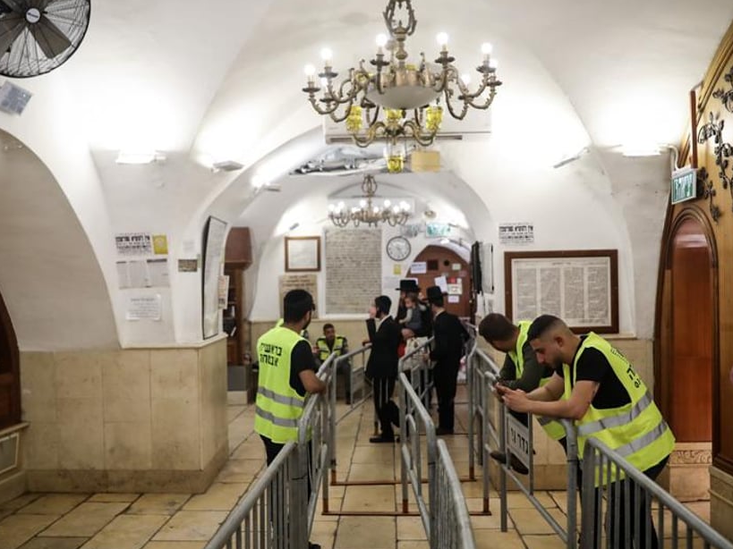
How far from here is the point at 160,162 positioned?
5627 mm

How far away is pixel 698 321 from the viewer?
5.68 m

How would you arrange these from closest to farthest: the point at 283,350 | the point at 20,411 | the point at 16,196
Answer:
the point at 283,350, the point at 16,196, the point at 20,411

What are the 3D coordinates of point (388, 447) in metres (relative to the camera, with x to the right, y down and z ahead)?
(0.26, 1.97, 7.25)

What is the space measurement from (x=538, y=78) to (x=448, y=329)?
9.79 ft

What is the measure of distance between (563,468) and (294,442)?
3.81 m

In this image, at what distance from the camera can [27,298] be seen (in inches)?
230

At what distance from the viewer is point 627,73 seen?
4.88m

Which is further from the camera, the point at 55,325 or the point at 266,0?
the point at 55,325

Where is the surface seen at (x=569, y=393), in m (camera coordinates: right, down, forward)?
(1.04, 0.61, 3.25)

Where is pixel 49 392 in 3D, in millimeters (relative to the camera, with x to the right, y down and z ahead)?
(-2940, 1097, 5998)

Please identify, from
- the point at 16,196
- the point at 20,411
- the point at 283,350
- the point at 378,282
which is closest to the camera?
the point at 283,350

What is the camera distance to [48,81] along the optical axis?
4894 mm

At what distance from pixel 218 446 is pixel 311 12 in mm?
4162

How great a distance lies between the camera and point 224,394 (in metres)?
6.67

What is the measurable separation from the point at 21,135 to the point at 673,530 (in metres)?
4.54

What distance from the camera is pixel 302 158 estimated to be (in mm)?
7860

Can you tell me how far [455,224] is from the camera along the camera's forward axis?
13.3 meters

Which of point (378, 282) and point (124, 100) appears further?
point (378, 282)

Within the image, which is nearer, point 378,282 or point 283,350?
point 283,350

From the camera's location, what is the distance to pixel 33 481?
5.96m

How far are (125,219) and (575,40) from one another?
13.3 ft

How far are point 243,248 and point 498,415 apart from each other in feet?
23.5
